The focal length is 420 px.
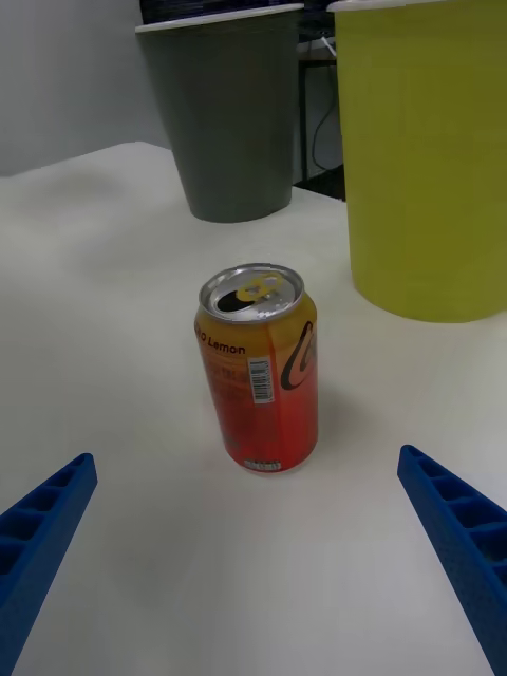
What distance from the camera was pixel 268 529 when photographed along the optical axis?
240 millimetres

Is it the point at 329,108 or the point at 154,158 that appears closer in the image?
the point at 154,158

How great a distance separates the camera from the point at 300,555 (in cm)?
22.7

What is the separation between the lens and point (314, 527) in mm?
239

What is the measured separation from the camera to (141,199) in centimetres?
72.1

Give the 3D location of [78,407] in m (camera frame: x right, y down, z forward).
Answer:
(-0.137, 0.053, 0.331)

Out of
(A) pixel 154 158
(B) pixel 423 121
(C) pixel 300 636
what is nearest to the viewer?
(C) pixel 300 636

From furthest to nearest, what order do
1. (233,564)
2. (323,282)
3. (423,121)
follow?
(323,282) > (423,121) > (233,564)

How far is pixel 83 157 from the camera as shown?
1.008 metres

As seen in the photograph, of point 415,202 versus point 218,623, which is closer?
point 218,623

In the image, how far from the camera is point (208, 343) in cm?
20.7

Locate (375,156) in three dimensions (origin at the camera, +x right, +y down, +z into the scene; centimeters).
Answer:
(9.6, -14.0, 31.2)

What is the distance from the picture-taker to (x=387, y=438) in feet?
0.921

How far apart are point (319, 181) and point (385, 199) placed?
2.708 metres

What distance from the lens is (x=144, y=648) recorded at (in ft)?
0.647

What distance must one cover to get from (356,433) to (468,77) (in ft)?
0.761

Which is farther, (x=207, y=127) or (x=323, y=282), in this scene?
(x=207, y=127)

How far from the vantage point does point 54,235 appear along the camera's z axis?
63.2 centimetres

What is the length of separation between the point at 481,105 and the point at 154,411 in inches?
11.87

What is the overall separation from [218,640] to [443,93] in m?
0.333

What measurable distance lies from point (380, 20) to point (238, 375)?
0.766 ft

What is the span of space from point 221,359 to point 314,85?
8.933 feet

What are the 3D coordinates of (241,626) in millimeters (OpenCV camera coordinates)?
(-4, 140, 201)
